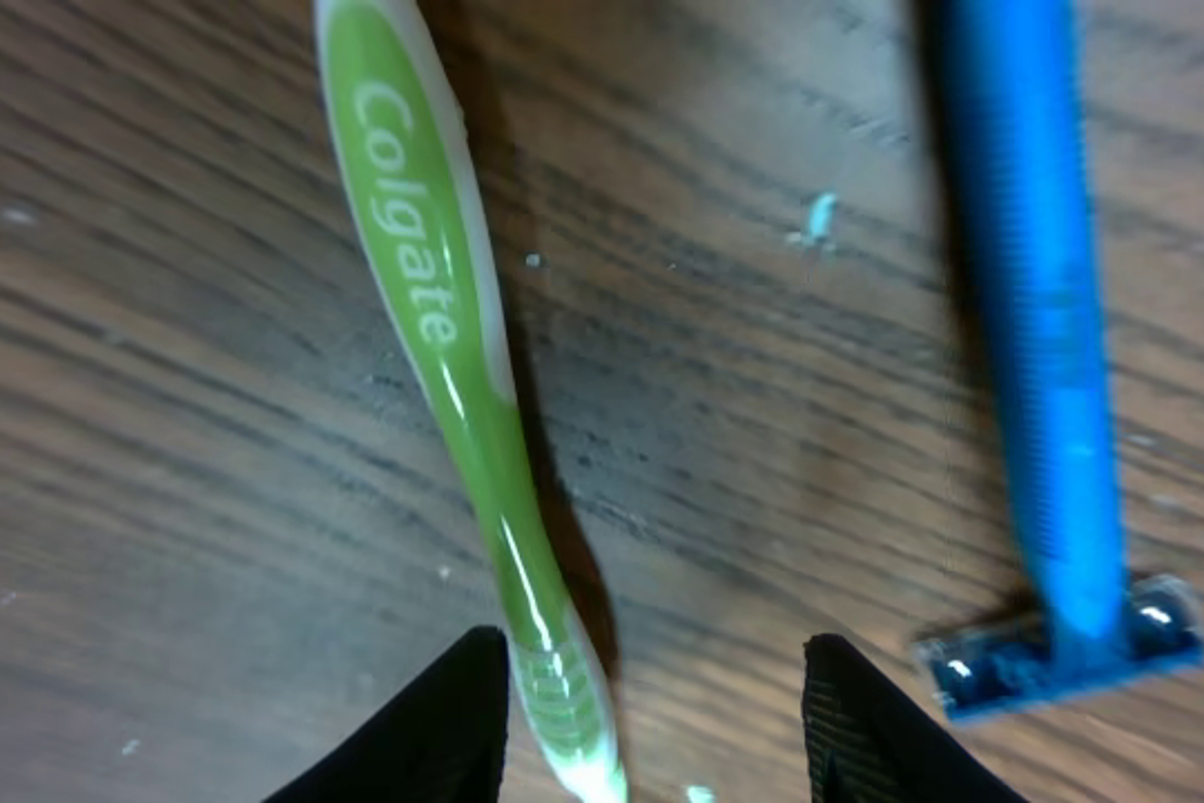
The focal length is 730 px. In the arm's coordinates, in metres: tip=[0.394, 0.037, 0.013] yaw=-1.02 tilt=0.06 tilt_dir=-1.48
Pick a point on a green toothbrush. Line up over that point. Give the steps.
Green toothbrush: at (397, 130)
Going straight down, the gripper lands at: (648, 556)
Offset right in the image ≈ -0.026 m
Offset up in the image ≈ 0.064 m
Image right, in the arm's axes = (cos(yaw), sin(yaw)) = (cos(-1.02), sin(-1.02)) = (0.523, -0.852)
Image up, in the arm's axes = (-sin(yaw), cos(yaw)) = (0.852, 0.523)
Move = offset right * image right + offset up * image up = -0.026 * (0.523, -0.852) + 0.064 * (0.852, 0.523) = (0.041, 0.056) m
Target = tip + move = (0.394, 0.037) + (0.041, 0.056) = (0.435, 0.093) m
Length of the move = sqrt(0.041^2 + 0.056^2) = 0.069 m
Lined up to begin with (within 0.02 m)? 0.069 >= 0.02, so no
